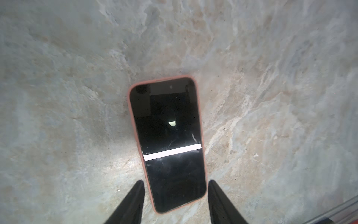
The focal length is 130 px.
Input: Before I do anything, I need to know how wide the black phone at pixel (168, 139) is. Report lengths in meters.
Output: 0.075 meters.
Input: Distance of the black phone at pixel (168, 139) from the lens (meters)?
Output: 0.140 meters.
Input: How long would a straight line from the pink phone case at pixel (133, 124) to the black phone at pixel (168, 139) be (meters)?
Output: 0.041 meters.
